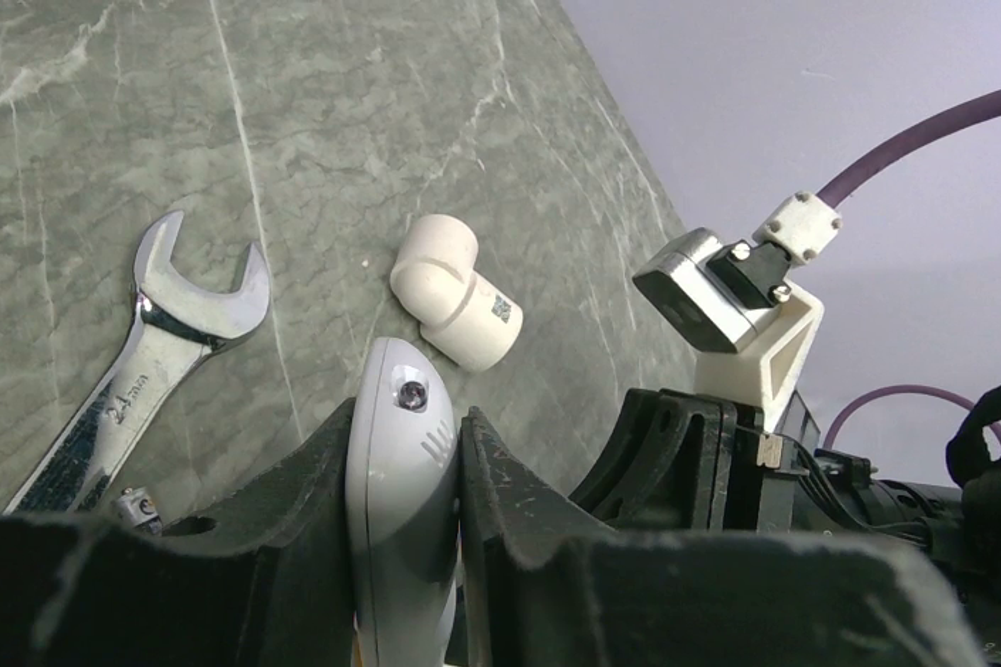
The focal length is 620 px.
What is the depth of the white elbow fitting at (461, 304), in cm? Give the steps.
True span ≈ 6.9 cm
Edges: (410, 228), (498, 359)
Span in pixels = sqrt((498 - 410)^2 + (359 - 228)^2) = 158 px
Distance from the camera = focal length * true span / span in pixels = 620 * 6.9 / 158 = 27.1 cm
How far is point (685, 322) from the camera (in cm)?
20.7
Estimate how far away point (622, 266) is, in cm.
44.5
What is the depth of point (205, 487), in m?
0.191
